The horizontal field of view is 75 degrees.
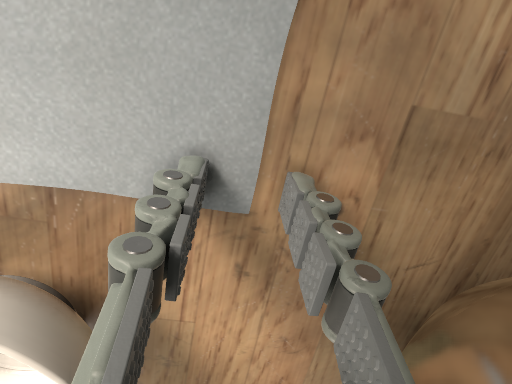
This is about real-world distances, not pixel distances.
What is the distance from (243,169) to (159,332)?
0.125 meters

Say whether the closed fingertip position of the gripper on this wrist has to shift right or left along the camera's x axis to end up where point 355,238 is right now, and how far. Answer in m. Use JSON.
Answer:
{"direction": "right", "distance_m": 0.039}

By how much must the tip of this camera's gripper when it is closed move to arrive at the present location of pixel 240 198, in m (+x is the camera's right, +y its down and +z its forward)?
(-0.003, -0.002, 0.023)

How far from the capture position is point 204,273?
195mm

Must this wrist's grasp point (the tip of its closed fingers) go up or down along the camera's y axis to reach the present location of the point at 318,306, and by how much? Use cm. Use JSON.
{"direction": "down", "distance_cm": 3.2}

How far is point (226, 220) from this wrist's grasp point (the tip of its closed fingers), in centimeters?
3.4

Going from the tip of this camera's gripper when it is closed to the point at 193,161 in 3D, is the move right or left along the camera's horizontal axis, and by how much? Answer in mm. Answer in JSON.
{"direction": "left", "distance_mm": 23}

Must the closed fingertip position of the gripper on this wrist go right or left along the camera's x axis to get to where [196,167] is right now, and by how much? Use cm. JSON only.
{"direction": "left", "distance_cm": 2.1}

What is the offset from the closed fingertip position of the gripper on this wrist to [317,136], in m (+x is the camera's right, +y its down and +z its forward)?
(0.034, -0.032, 0.012)

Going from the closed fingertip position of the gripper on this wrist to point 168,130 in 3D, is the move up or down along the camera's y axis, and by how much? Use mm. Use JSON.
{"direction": "up", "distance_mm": 34}

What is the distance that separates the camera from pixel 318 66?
0.483 ft

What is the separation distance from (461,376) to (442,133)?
0.352ft

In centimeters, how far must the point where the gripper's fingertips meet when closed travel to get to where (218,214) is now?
3.3

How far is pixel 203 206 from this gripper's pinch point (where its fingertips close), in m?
0.033

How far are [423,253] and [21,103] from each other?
0.723 feet

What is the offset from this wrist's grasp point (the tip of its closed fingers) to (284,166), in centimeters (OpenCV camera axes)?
(1.9, -1.8, 1.8)

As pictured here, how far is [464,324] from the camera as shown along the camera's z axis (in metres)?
0.152

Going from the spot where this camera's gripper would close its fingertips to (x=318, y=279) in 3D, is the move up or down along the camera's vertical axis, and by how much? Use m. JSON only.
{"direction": "down", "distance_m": 0.022}

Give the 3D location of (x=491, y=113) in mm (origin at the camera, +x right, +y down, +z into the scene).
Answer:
(113, -38, 160)

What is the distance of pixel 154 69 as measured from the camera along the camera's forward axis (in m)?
0.144
